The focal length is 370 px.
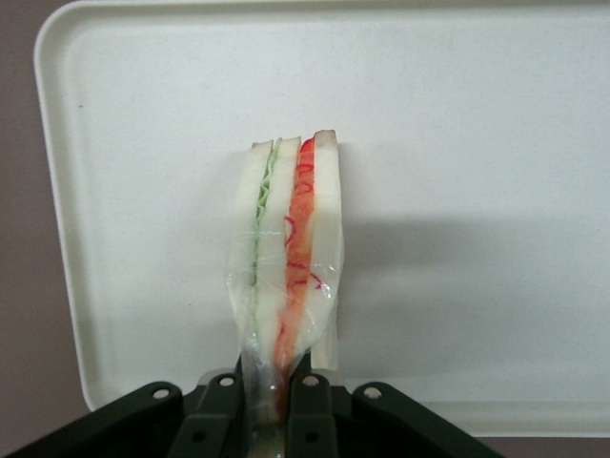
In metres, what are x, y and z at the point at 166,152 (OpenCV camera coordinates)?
(-0.086, -0.050, 0.224)

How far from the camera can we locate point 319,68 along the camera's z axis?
21.2 cm

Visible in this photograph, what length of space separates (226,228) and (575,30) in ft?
0.752

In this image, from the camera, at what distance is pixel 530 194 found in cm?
22.2

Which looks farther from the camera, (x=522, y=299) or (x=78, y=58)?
(x=522, y=299)

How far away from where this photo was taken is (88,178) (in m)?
0.227

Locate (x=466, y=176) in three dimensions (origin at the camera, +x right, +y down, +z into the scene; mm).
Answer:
(95, -34, 221)

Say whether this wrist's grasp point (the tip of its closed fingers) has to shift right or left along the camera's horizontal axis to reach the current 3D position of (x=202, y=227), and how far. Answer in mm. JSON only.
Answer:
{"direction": "left", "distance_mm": 54}

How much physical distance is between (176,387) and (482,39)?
0.229 metres

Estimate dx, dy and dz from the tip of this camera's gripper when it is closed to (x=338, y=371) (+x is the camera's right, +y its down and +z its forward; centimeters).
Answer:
(3.3, 4.0, 8.4)

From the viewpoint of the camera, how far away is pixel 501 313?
0.237 meters

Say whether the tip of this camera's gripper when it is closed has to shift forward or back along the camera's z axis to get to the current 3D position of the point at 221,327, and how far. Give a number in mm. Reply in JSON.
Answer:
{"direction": "forward", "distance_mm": 81}

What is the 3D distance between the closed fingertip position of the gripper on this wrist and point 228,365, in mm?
102

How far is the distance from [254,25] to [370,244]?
0.144 metres

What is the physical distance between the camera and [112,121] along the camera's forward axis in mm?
221

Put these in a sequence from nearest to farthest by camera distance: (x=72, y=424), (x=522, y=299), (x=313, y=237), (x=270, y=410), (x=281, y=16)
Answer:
(x=72, y=424), (x=270, y=410), (x=313, y=237), (x=281, y=16), (x=522, y=299)

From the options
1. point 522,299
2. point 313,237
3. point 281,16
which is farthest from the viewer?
point 522,299

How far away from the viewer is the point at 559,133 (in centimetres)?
21.5

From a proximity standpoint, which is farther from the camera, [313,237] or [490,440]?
[490,440]

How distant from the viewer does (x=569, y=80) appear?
21.0 cm

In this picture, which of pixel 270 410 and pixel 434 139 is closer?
pixel 270 410

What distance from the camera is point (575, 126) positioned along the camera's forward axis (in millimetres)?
214

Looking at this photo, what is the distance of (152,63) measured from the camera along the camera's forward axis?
0.214 meters

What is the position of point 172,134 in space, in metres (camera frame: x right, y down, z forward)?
(-0.081, -0.060, 0.222)

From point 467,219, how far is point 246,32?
0.171 meters

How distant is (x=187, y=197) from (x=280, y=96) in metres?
0.083

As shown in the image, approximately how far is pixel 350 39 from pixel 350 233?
0.367ft
